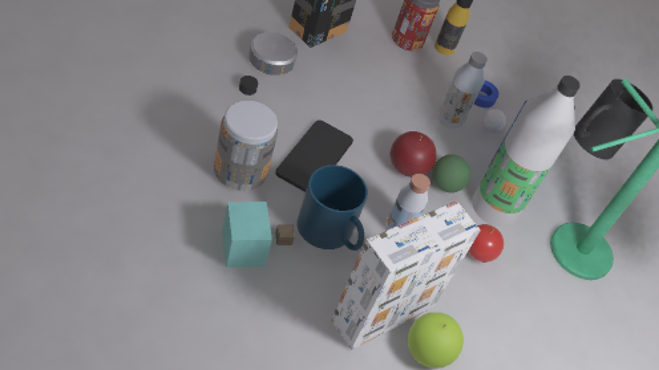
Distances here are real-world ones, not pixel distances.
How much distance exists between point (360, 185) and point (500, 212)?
0.263m

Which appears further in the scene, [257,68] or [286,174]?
[257,68]

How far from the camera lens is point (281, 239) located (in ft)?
4.167

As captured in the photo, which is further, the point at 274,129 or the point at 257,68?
the point at 257,68

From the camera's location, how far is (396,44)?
1638 millimetres

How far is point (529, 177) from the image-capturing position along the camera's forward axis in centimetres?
129.8

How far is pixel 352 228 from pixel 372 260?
0.739 ft

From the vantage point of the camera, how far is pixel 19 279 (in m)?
1.162

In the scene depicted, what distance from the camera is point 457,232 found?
1098 mm

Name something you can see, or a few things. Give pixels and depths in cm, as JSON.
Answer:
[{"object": "ball", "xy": [451, 173], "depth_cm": 137.9}, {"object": "mug", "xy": [334, 195], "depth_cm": 133.3}, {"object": "box", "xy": [403, 273], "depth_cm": 106.8}]

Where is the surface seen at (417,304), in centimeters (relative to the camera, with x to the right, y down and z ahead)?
(13.1, 17.7, 120.9)

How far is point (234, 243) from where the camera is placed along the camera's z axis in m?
1.193

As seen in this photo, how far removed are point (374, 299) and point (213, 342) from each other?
0.785ft

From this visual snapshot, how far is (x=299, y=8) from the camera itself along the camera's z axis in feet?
5.099

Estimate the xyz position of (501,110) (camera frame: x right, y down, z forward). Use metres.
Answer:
(0.338, -0.146, 1.594)

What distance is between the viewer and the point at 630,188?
125.1cm

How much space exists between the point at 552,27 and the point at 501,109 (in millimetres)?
334
